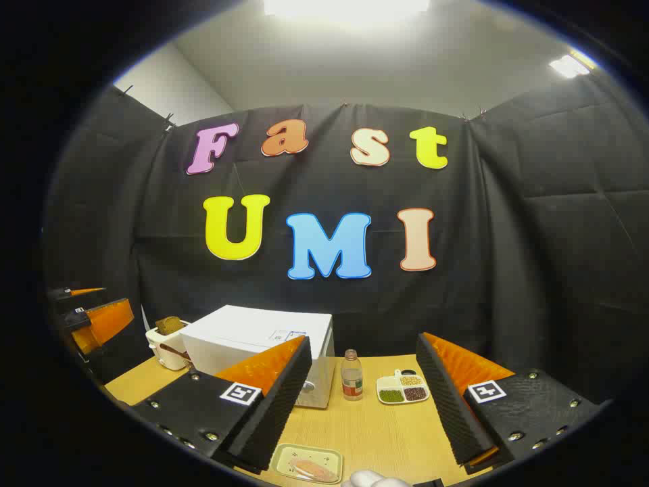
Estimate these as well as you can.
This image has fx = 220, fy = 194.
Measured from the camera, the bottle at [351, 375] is 47cm away.
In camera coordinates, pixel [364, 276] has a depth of 87cm.
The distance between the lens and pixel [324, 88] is 165cm.
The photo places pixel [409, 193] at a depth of 87cm.
